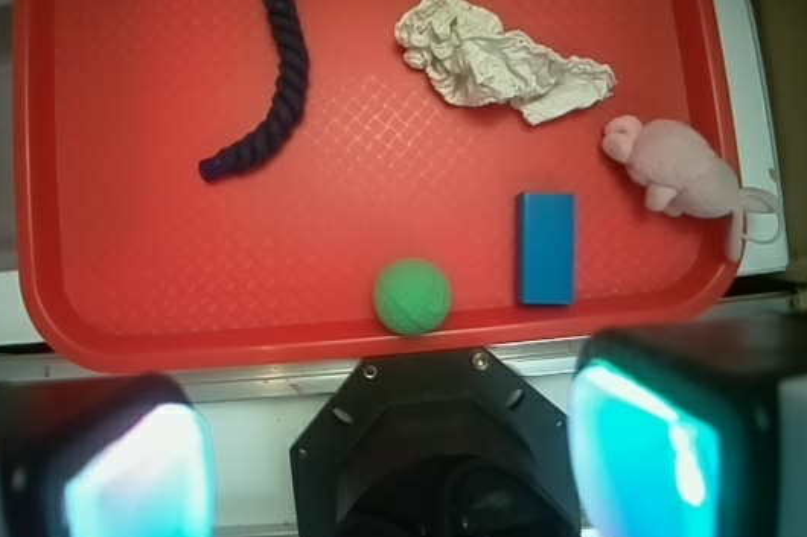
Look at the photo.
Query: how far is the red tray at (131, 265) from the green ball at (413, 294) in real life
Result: Looks like 0.159 meters.
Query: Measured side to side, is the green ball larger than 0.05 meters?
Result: No.
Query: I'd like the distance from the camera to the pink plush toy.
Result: Maybe 0.252 meters.
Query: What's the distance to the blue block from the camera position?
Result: Approximately 0.269 meters.
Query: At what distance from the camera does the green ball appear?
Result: That's 0.248 meters.
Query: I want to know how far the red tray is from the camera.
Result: It's 0.276 meters away.
